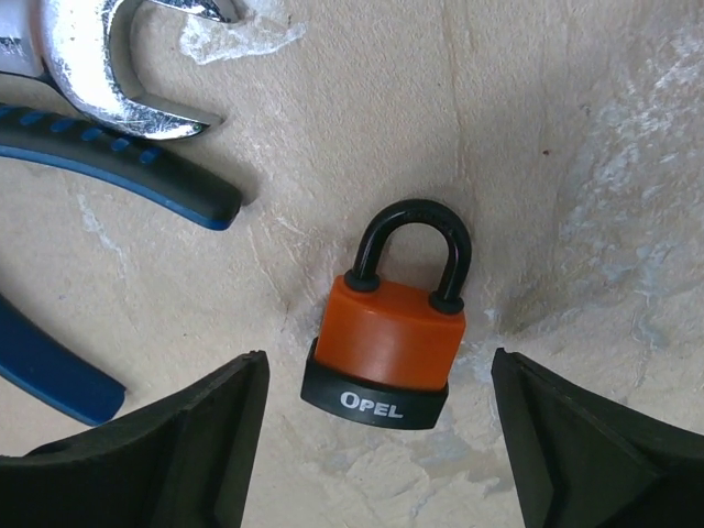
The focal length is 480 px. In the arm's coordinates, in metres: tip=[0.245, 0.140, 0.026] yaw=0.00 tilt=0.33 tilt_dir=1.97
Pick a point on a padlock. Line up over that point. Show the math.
Padlock: pixel (394, 325)
Where the gripper would land: (381, 355)
Gap right in the image ≈ 0.004 m
Gap up in the image ≈ 0.014 m
Image right, in the arm's axes = (cos(yaw), sin(yaw)) = (cos(0.00), sin(0.00)) = (1.000, 0.000)
Image up, in the arm's axes = (-sin(yaw), cos(yaw)) = (0.000, 1.000)
Move = gap right * image right + gap up * image up = 0.004 * (1.000, 0.000) + 0.014 * (0.000, 1.000) = (0.004, 0.014) m
Goal = tip + move = (0.245, 0.140) + (0.004, 0.014) = (0.249, 0.154) m
Length of the move = sqrt(0.004^2 + 0.014^2) = 0.015 m
Already lined up (within 0.02 m)? 0.015 < 0.02, so yes
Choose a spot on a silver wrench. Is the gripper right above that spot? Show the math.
Silver wrench: pixel (54, 41)
Where the gripper would land: (381, 355)
Gap right in the image ≈ -0.081 m
Gap up in the image ≈ 0.087 m
Image right, in the arm's axes = (cos(yaw), sin(yaw)) = (cos(0.00), sin(0.00)) = (1.000, 0.000)
Image up, in the arm's axes = (-sin(yaw), cos(yaw)) = (0.000, 1.000)
Move = gap right * image right + gap up * image up = -0.081 * (1.000, 0.000) + 0.087 * (0.000, 1.000) = (-0.081, 0.087) m
Goal = tip + move = (0.245, 0.140) + (-0.081, 0.087) = (0.164, 0.227) m
Length of the move = sqrt((-0.081)^2 + 0.087^2) = 0.119 m
Lined up (within 0.02 m)? 0.119 >= 0.02, so no
